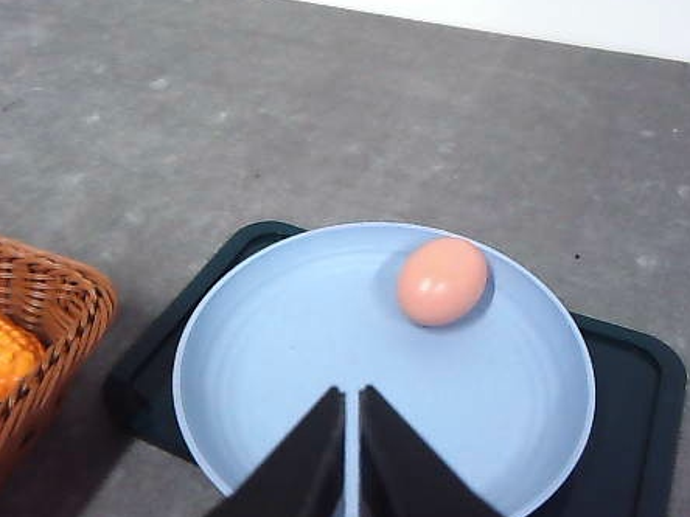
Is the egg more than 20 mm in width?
yes

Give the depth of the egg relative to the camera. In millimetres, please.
roughly 364 mm

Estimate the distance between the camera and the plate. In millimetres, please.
roughly 354 mm

